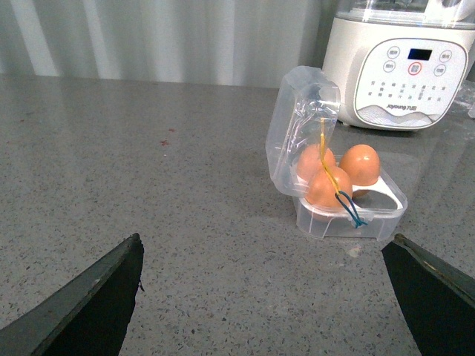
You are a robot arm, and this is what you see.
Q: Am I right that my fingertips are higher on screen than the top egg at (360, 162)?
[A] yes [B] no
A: B
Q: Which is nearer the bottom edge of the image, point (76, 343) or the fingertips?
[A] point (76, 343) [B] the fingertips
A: A
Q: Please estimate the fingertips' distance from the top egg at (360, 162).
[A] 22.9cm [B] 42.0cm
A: A
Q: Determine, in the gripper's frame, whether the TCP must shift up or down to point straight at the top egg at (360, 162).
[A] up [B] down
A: B
